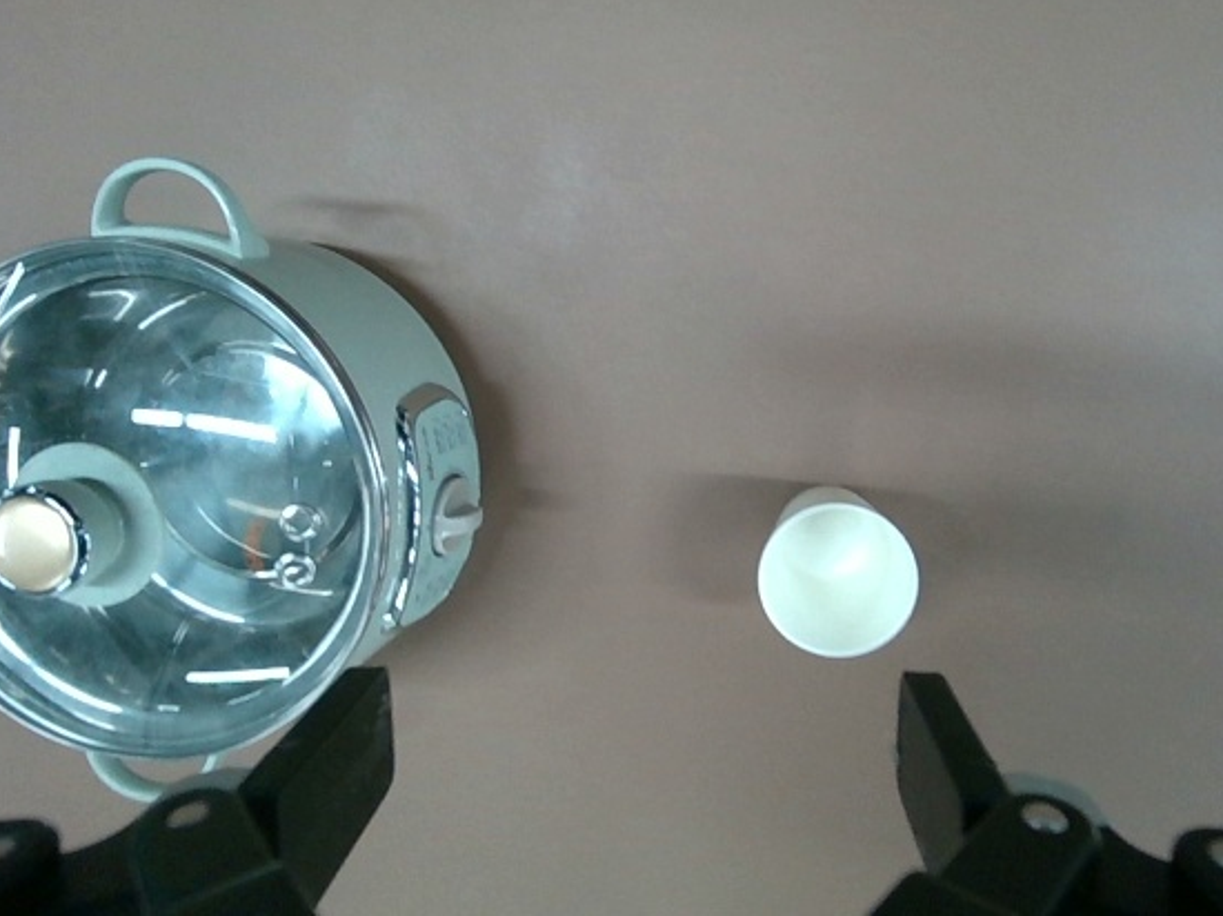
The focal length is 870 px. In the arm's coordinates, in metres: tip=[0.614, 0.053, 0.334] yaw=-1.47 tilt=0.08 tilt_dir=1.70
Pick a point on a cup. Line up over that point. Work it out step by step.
Cup: pixel (837, 576)
Spot straight below the gripper: (731, 446)
Error right in the picture ~ 0.055 m
Error up in the picture ~ -0.052 m
Picture right, in the arm's axes = (cos(yaw), sin(yaw)) = (cos(-1.47), sin(-1.47)) = (0.101, -0.995)
Picture up, in the arm's axes = (-sin(yaw), cos(yaw)) = (0.995, 0.101)
Move = error right * picture right + error up * picture up = 0.055 * (0.101, -0.995) + (-0.052) * (0.995, 0.101) = (-0.046, -0.060) m
Goal = tip + move = (0.614, 0.053) + (-0.046, -0.060) = (0.568, -0.007) m
Length of the move = sqrt((-0.046)**2 + (-0.060)**2) = 0.076 m
Lined up before moving (within 0.02 m)? 0.076 >= 0.02, so no
